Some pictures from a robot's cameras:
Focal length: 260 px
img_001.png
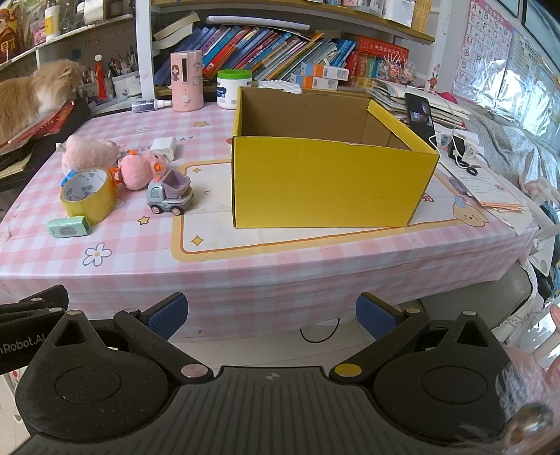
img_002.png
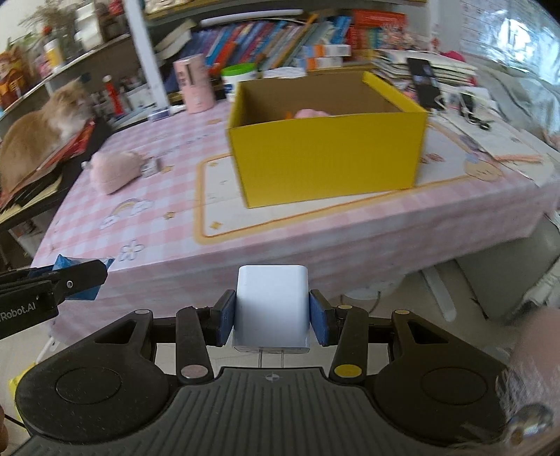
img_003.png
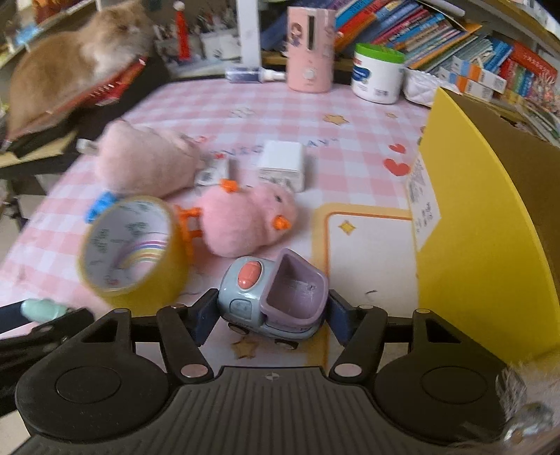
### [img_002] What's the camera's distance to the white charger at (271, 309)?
5.0 inches

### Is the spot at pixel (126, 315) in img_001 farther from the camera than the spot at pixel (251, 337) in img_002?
no

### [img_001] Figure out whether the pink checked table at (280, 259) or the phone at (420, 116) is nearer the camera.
the pink checked table

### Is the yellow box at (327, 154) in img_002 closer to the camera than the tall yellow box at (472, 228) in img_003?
no

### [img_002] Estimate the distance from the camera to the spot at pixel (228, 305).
4.6 inches

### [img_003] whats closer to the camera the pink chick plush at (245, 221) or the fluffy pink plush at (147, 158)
the pink chick plush

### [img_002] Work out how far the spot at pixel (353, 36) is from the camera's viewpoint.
26.2 inches

